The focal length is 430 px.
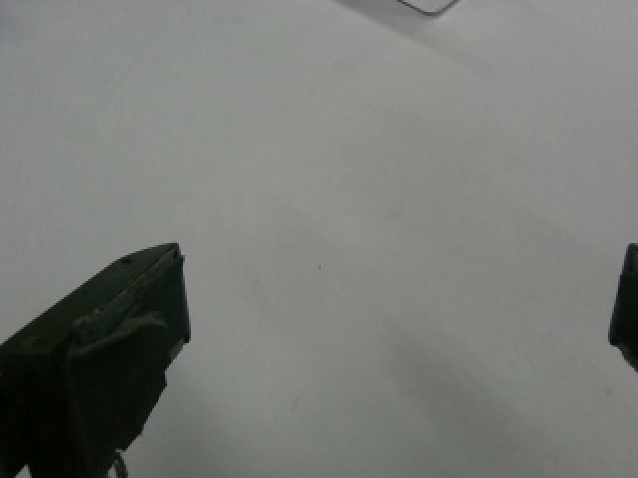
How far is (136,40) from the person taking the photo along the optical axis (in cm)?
26.4

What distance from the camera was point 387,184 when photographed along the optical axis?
7.60 inches

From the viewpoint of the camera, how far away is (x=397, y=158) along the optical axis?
0.653ft

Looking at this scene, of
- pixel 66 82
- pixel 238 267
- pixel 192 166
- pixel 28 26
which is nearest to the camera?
pixel 238 267

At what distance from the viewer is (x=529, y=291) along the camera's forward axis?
0.529 ft

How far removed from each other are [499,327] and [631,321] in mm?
80

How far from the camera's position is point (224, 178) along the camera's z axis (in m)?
0.207

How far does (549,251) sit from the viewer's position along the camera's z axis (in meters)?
0.168

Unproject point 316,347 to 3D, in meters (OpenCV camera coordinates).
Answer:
(-0.001, 0.041, 0.164)

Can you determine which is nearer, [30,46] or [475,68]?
[475,68]

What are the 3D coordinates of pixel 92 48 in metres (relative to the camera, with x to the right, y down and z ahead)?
(-0.132, -0.112, 0.264)

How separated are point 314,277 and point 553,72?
0.534ft

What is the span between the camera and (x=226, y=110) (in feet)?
0.747

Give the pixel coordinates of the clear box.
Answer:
(427, 4)

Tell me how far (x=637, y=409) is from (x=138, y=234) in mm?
206

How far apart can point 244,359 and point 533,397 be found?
10.5cm

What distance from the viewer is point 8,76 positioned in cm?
26.0

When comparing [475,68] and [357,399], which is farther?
[475,68]
